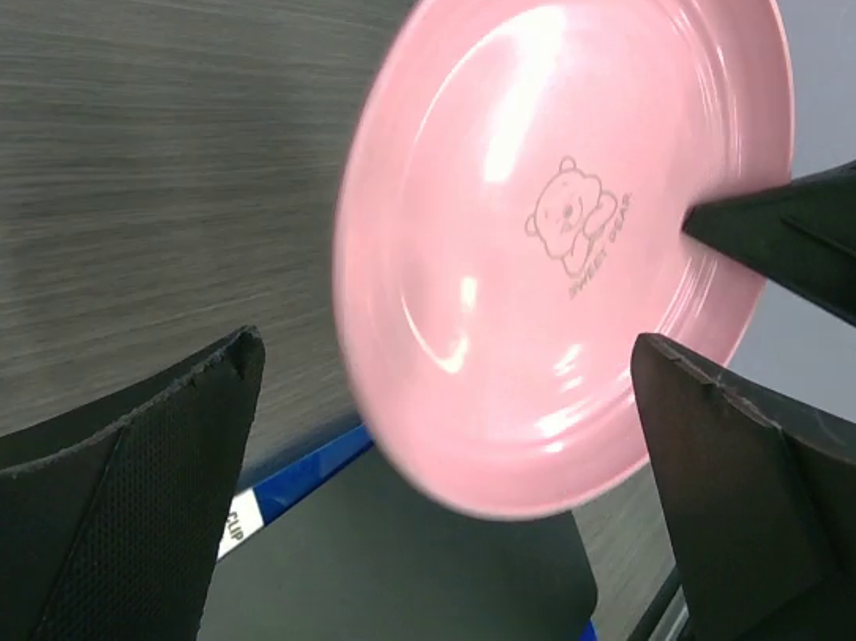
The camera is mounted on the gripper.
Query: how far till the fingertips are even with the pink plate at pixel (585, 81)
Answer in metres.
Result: 0.091 metres
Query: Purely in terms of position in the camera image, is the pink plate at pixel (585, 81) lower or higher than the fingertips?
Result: Higher
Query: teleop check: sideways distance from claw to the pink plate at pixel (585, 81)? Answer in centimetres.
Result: Right by 4.3 centimetres
